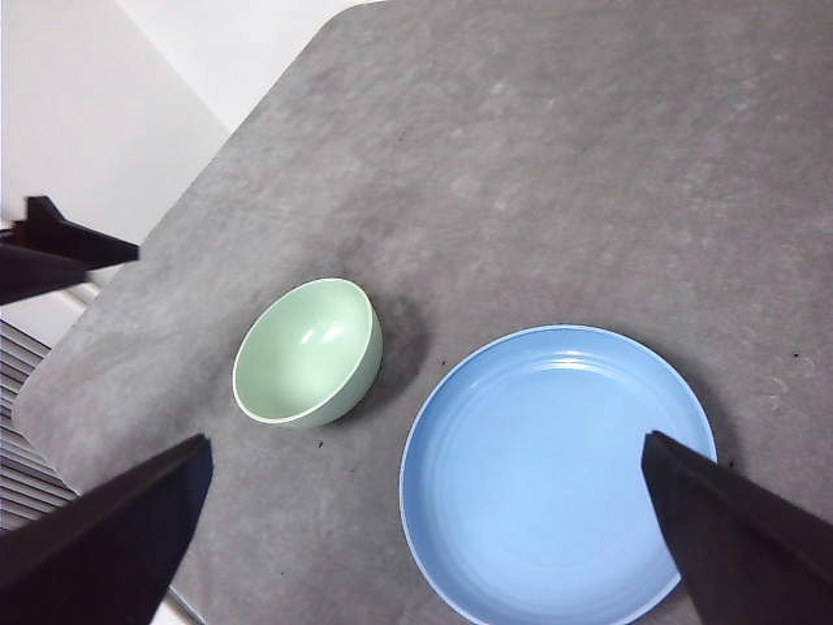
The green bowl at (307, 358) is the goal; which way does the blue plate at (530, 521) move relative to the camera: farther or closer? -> farther
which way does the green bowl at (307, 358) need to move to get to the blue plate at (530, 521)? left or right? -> right
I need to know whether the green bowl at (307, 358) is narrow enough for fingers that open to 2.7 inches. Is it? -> no
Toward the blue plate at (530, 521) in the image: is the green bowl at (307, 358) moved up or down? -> down
